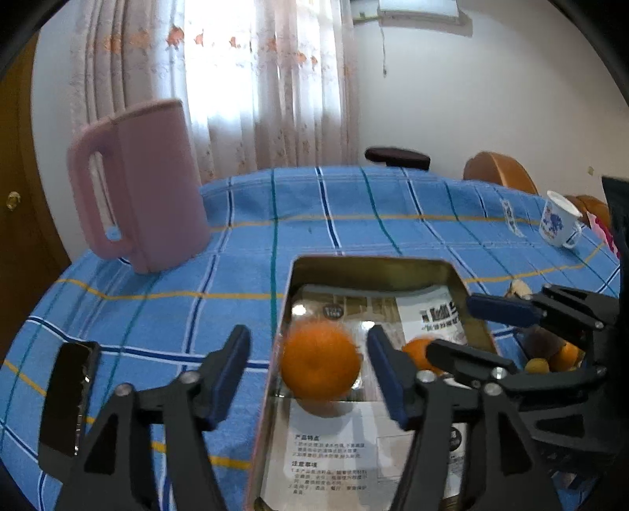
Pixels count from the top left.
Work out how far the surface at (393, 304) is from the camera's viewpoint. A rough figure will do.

0.22 meters

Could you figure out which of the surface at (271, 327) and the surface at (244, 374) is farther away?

the surface at (271, 327)

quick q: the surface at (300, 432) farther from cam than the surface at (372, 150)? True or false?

false

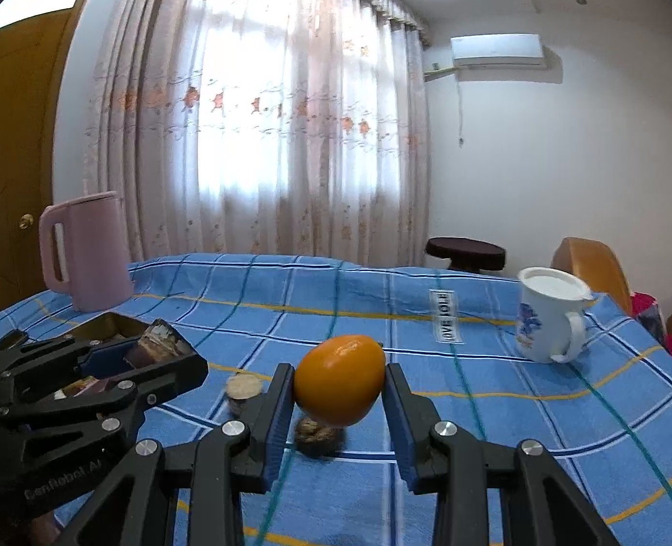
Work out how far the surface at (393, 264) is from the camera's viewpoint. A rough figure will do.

2.22 meters

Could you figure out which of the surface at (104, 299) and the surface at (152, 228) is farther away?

the surface at (152, 228)

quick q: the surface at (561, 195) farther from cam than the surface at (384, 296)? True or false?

true

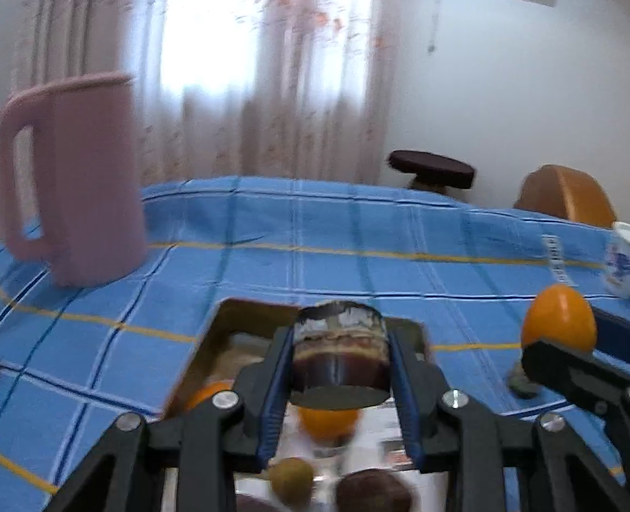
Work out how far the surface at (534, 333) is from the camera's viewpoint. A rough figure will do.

0.10 meters

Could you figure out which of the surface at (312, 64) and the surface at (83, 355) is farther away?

the surface at (312, 64)

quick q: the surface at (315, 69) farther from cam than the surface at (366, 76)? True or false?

false

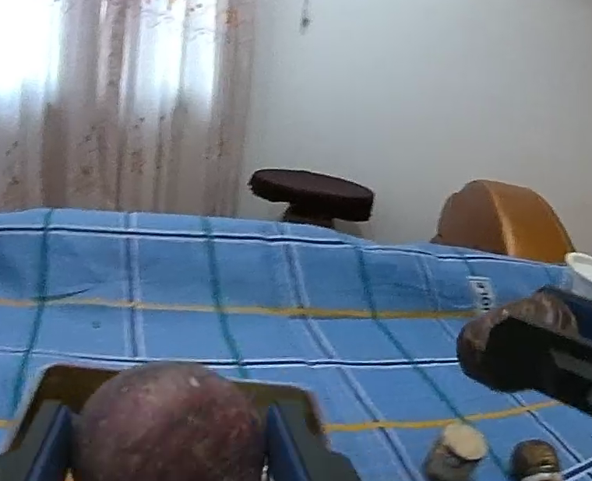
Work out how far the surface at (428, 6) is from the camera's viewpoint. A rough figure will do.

2.32 meters

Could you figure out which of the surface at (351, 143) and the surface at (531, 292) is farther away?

the surface at (351, 143)

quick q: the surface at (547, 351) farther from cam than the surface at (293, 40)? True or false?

false

